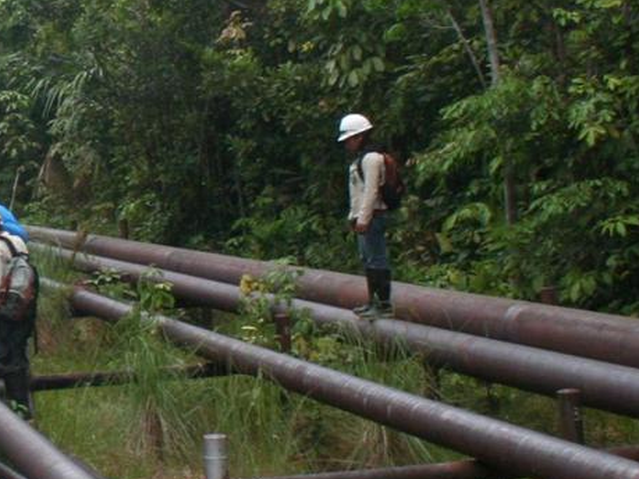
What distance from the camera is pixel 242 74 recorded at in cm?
1418

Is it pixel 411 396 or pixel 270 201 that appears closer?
pixel 411 396

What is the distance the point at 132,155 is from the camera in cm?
1643

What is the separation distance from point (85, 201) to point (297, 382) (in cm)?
1292

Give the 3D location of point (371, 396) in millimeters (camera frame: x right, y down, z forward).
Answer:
(195, 600, 5535)

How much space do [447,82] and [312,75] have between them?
1.75 metres

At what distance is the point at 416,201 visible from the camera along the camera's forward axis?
12328 mm

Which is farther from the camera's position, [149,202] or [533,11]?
[149,202]

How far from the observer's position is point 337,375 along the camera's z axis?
19.6 feet

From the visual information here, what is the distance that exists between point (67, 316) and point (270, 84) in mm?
4421

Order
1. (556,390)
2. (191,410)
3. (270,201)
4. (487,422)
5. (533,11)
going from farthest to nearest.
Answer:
(270,201) → (533,11) → (191,410) → (556,390) → (487,422)

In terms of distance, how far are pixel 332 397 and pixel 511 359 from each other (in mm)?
859

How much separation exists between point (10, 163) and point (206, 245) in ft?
24.6

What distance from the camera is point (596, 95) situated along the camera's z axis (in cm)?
926

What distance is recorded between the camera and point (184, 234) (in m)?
16.4

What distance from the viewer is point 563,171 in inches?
394

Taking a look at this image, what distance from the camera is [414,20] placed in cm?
1177

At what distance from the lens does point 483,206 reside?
35.7ft

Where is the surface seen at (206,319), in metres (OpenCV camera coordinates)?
(-0.75, 0.53, 9.41)

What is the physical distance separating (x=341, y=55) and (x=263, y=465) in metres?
5.95

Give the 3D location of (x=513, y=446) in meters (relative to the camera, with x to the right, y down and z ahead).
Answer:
(0.61, 0.65, 4.58)

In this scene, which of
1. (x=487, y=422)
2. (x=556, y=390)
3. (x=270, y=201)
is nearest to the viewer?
(x=487, y=422)

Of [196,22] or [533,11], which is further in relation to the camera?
[196,22]
